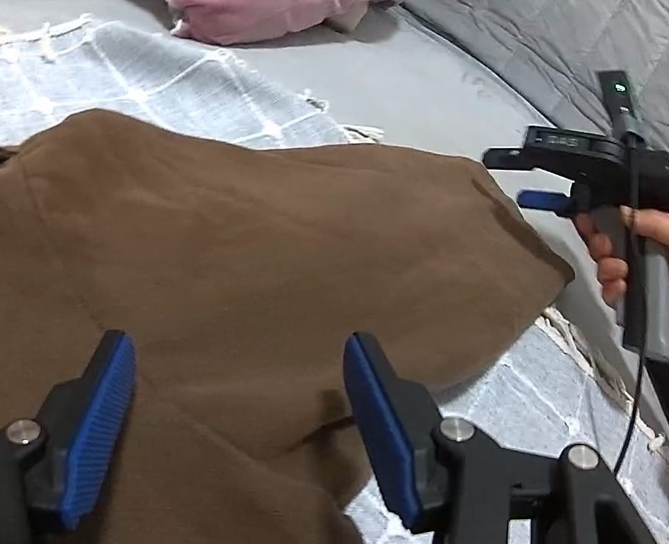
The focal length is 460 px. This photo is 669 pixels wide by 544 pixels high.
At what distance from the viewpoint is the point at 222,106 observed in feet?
0.971

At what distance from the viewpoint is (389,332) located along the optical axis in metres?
0.196

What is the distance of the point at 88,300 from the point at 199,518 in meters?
0.078

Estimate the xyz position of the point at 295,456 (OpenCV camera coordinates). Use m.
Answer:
(-0.011, 0.060, 0.141)

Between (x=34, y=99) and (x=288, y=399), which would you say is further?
(x=34, y=99)

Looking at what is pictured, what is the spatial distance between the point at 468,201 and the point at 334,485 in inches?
8.83

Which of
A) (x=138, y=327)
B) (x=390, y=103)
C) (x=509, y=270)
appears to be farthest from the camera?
(x=390, y=103)

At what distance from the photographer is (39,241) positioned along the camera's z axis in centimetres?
13.4

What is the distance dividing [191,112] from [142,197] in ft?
0.448

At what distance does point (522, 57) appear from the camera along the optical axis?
33.78 inches

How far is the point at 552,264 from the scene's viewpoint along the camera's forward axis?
32.7 cm

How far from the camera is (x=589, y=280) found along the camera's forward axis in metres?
0.444

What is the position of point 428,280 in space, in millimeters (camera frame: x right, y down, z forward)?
(48, 5, 232)

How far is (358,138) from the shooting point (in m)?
0.375

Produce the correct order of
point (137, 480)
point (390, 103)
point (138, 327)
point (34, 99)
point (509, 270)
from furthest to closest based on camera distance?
point (390, 103) → point (509, 270) → point (34, 99) → point (138, 327) → point (137, 480)

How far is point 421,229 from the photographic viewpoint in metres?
0.254

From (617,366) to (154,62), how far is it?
17.86 inches

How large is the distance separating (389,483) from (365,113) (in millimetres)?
398

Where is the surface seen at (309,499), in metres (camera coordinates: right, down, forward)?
(-0.005, 0.069, 0.128)

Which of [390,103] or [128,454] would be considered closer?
[128,454]

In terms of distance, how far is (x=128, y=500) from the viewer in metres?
0.104

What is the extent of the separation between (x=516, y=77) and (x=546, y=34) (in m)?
0.121

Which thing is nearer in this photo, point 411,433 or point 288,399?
point 411,433
